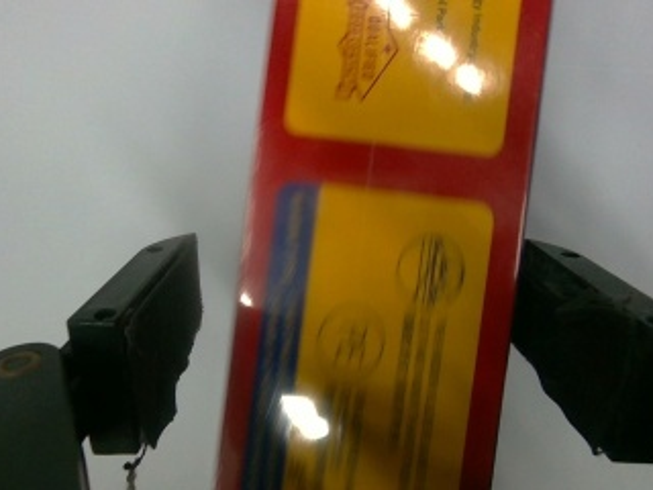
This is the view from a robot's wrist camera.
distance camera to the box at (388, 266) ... 73 mm
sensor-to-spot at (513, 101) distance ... 74 mm
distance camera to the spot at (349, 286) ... 73 mm
